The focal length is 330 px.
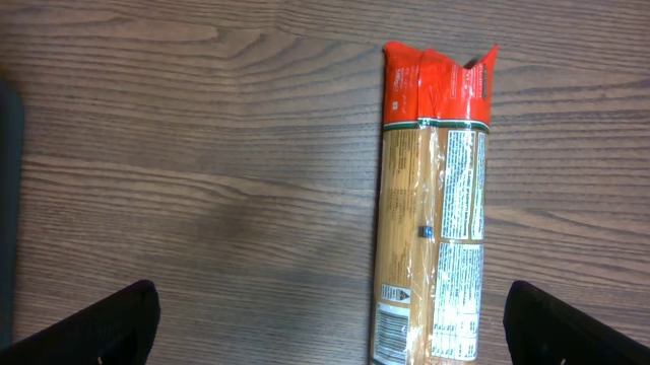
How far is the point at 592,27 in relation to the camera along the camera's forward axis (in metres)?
0.27

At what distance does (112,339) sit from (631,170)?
0.36 metres

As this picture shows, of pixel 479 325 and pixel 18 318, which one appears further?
pixel 18 318

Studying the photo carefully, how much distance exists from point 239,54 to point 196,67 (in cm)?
3.7

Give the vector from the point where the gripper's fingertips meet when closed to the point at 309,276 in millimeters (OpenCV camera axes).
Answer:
(-14, 42, 176)

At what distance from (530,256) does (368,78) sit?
0.20m

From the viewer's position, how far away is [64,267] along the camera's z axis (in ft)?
0.90

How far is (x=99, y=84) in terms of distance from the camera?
274 millimetres

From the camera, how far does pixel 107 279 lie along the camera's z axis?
0.27m

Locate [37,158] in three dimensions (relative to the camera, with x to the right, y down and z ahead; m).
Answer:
(-0.244, -0.021, 0.274)

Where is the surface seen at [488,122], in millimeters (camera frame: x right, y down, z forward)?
(116, -45, 237)

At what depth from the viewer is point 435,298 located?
22.8 cm

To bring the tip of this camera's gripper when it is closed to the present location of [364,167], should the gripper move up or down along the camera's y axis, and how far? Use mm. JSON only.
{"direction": "up", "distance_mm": 47}

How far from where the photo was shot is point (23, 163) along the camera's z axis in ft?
0.90

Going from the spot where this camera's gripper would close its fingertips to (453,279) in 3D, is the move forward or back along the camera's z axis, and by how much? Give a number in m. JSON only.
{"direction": "forward", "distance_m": 0.130}

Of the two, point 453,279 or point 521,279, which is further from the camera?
point 521,279

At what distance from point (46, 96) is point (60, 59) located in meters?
0.03

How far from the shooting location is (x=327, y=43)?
0.895 feet

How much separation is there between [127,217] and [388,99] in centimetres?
23.3

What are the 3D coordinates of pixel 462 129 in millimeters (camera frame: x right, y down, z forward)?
(93, -38, 227)

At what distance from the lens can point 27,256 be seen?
27.4 centimetres

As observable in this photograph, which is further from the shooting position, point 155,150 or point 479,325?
point 155,150

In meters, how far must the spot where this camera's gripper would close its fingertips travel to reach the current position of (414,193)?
0.15

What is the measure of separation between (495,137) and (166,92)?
0.28m

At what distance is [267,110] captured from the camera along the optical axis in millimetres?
272
